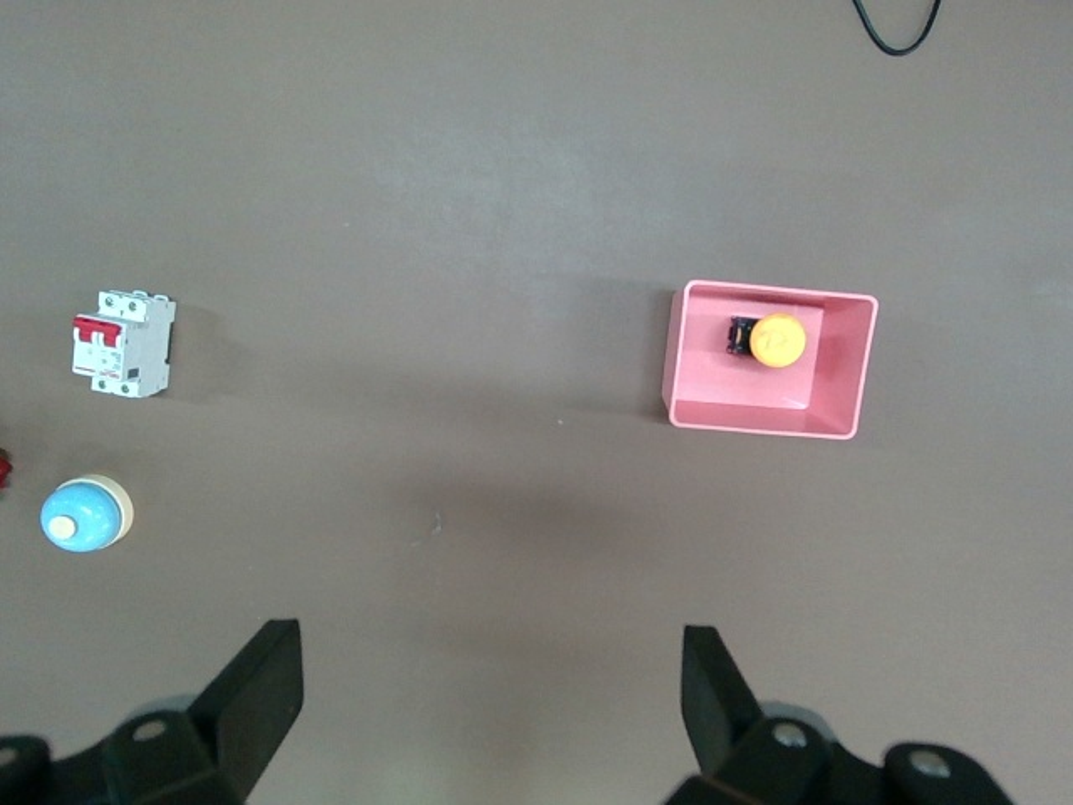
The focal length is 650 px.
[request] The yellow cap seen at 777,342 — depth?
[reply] I'd say 46.5 centimeters.
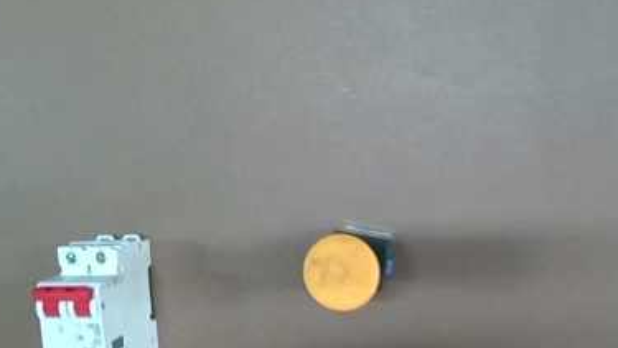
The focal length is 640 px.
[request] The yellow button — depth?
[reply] I'd say 31.8 centimeters.
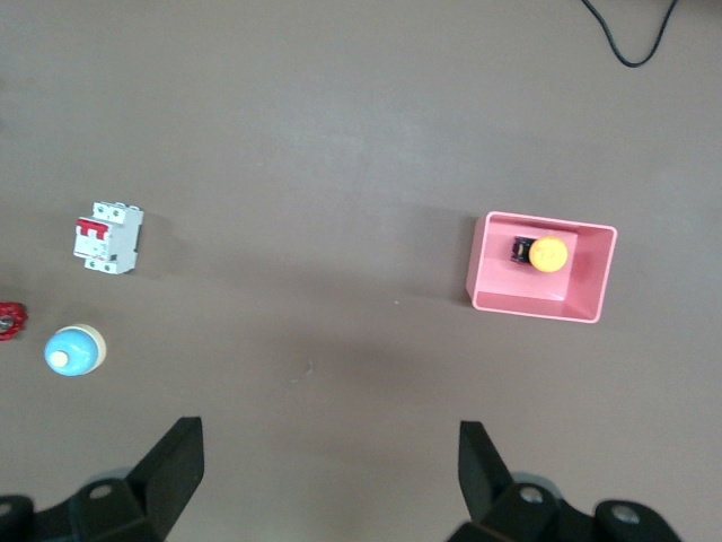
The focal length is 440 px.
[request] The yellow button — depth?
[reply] I'd say 46.1 centimeters.
